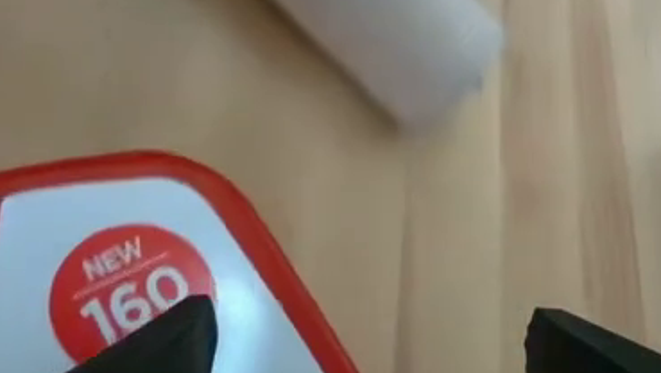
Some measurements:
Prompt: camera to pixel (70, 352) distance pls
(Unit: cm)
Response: Looks like 10.0 cm.

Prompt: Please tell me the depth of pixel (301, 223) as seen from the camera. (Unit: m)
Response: Roughly 0.202 m.

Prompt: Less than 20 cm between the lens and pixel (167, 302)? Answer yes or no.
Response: yes

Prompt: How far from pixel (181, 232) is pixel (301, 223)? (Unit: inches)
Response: About 3.5 in apart.

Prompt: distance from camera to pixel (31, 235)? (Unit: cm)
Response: Close to 10.6 cm.

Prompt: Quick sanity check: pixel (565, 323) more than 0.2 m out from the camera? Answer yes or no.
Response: no

